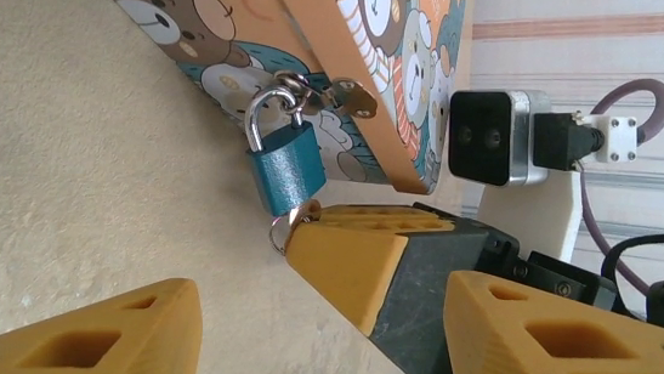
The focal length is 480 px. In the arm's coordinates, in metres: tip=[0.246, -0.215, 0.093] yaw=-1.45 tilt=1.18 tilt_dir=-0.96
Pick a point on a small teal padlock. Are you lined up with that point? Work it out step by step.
Small teal padlock: at (287, 169)
Where the gripper would land if it went straight down: (54, 246)
Gap right in the picture ≈ 0.054 m
Gap up in the picture ≈ 0.019 m
Picture right, in the arm's axes = (cos(yaw), sin(yaw)) = (cos(-1.45), sin(-1.45)) = (0.121, -0.993)
Picture up, in the arm's axes = (-sin(yaw), cos(yaw)) = (0.993, 0.121)
Move = gap right * picture right + gap up * picture up = 0.054 * (0.121, -0.993) + 0.019 * (0.993, 0.121) = (0.025, -0.051) m
Target = tip + move = (0.246, -0.215) + (0.025, -0.051) = (0.271, -0.266) m
Length of the move = sqrt(0.025^2 + (-0.051)^2) = 0.057 m
Lined up (within 0.02 m)? 0.057 >= 0.02, so no
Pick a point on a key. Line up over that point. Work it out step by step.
Key: at (302, 215)
Where the gripper would land if it went straight down: (54, 246)
Gap right in the picture ≈ 0.071 m
Gap up in the picture ≈ 0.000 m
Picture right, in the arm's axes = (cos(yaw), sin(yaw)) = (cos(-1.45), sin(-1.45)) = (0.121, -0.993)
Picture up, in the arm's axes = (-sin(yaw), cos(yaw)) = (0.993, 0.121)
Move = gap right * picture right + gap up * picture up = 0.071 * (0.121, -0.993) + 0.000 * (0.993, 0.121) = (0.009, -0.071) m
Target = tip + move = (0.246, -0.215) + (0.009, -0.071) = (0.255, -0.286) m
Length of the move = sqrt(0.009^2 + (-0.071)^2) = 0.072 m
Lined up before the move (within 0.02 m)? 0.072 >= 0.02, so no
